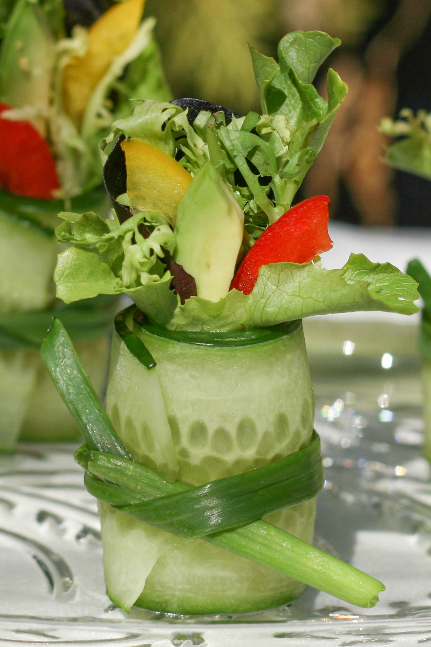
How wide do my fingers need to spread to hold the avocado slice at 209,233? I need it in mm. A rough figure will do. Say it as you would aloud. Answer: Twelve millimetres.
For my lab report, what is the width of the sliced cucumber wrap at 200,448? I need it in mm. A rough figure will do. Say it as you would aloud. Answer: Thirty-six millimetres.
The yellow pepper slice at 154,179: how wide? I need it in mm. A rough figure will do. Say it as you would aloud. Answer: Eleven millimetres.
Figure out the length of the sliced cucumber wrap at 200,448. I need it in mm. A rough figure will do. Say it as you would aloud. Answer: Fifty-three millimetres.
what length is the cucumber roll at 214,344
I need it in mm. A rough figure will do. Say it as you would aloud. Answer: One hundred four millimetres.
